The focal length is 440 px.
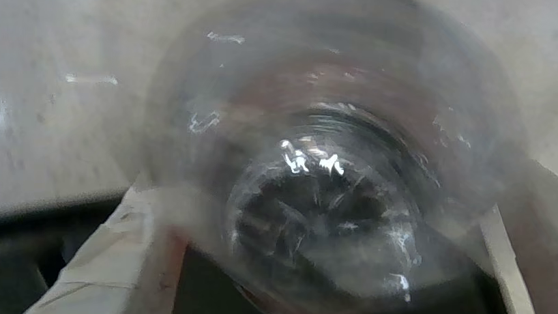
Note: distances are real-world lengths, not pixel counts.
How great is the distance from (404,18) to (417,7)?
0.02 metres

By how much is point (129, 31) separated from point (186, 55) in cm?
3.8

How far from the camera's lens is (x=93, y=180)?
20.8 centimetres

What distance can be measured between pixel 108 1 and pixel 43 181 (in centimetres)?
10.3

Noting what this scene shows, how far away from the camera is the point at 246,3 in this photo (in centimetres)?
24.2

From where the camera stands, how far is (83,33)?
0.24 meters

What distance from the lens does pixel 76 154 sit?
0.699ft

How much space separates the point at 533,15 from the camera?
9.13 inches

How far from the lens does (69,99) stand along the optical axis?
0.22 m

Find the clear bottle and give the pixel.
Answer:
(324, 151)

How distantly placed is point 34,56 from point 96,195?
84mm

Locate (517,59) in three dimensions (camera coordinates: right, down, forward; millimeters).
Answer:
(123, -50, 222)

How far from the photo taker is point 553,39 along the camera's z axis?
0.23 metres

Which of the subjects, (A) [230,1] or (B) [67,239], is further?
(A) [230,1]

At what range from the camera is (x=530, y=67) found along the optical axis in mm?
220

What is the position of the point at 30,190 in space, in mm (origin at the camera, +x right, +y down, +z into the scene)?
(-113, 15, 207)
